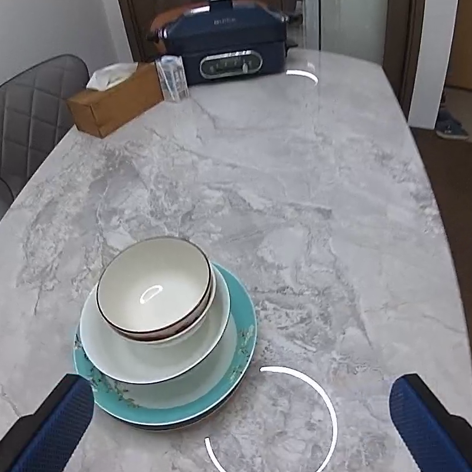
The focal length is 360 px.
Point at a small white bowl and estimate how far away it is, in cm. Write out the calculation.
Position in the image: (155, 288)
Edge pixels: (102, 316), (209, 263)
Size in the image = √((209 − 102)² + (316 − 263)²) = 119 px
Real size ≈ 11.6 cm
Depth = focal length × real size ÷ size in the image = 360 × 11.6 ÷ 119 = 35.1 cm
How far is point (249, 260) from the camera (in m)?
0.485
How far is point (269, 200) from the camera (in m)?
0.552
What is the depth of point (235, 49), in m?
0.773
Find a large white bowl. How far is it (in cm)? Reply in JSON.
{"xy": [126, 360], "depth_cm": 32.6}
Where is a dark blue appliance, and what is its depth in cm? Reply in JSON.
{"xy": [220, 39], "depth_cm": 74.5}
